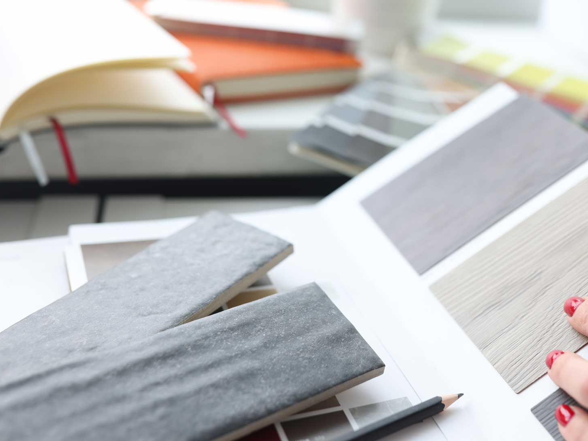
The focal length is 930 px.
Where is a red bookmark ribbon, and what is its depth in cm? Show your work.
Position in the image: (64, 150)
Endpoints: (54, 117), (75, 184)
Span in the image = sqrt((75 - 54)^2 + (184 - 117)^2) = 70 px
True span ≈ 4.2 cm
Depth = focal length * true span / span in the image = 930 * 4.2 / 70 = 55.8 cm
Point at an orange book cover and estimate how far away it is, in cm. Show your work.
Position in the image: (252, 58)
Endpoints: (191, 56), (358, 61)
Span in the image = sqrt((358 - 191)^2 + (61 - 56)^2) = 167 px
True span ≈ 11.5 cm
Depth = focal length * true span / span in the image = 930 * 11.5 / 167 = 64.0 cm
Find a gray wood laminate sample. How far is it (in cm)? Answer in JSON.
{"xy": [572, 264], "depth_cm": 45.2}
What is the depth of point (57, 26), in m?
0.558
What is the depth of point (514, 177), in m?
0.504
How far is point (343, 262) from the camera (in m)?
0.496
